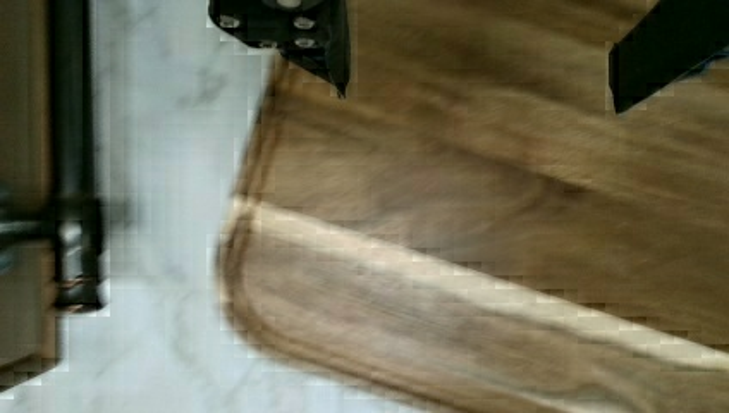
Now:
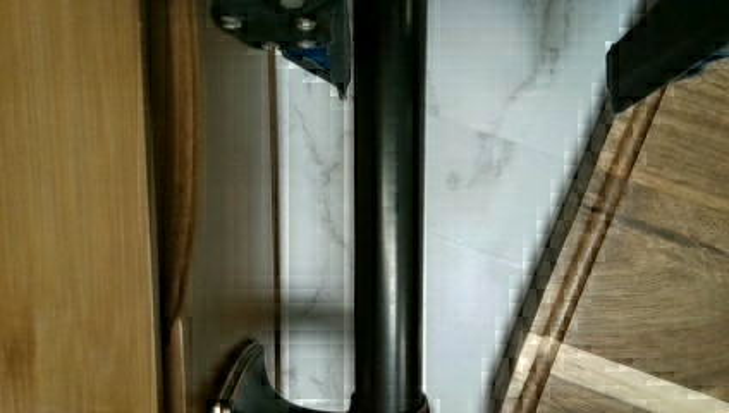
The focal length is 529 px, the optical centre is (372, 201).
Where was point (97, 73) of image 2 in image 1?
out of view
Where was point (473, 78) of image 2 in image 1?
[195, 32]
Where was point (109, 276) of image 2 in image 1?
out of view
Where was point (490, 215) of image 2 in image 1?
[211, 125]
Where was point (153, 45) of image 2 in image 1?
out of view
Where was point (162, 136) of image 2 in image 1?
out of view
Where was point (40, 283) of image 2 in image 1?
out of view
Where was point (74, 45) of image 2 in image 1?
out of view
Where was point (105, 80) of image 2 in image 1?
out of view
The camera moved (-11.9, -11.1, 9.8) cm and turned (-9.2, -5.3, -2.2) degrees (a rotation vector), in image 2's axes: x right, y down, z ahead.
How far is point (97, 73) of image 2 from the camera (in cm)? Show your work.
In image 1: out of view, so can't triangulate
Estimated depth ≈ 10.8 cm
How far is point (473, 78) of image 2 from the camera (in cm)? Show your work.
In image 1: (195, 32)
Lens distortion: small
Corrected for the turn = (195, 32) rotated by (9.2, 5.3, 2.2) degrees = (246, -68)
Disparity in x = 246 - 473 = -227 px
Pixels from centre = 246 - 372 = -126 px
Depth = (focal length * move right - pixels from centre * move ahead) / disparity = (529 * (-11.9) - (-126) * 9.8) / (-227) = (-6295.1 - (-1234.8)) / (-227) = -5060.3 / (-227) = 22.3 cm
